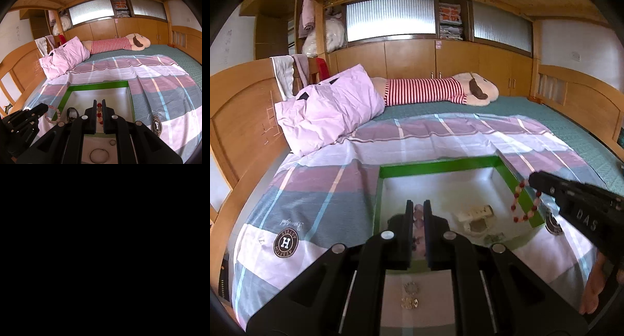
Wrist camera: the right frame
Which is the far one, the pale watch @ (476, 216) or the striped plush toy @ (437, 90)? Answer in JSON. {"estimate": "striped plush toy"}
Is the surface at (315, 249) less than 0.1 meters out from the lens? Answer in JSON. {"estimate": false}
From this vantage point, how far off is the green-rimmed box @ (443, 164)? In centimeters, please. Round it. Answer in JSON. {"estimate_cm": 34}
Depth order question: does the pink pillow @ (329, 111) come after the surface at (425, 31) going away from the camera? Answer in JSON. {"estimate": false}
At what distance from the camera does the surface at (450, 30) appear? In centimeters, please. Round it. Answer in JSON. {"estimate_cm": 108}
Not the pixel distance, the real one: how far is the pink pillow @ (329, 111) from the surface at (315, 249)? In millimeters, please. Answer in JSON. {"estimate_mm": 524}
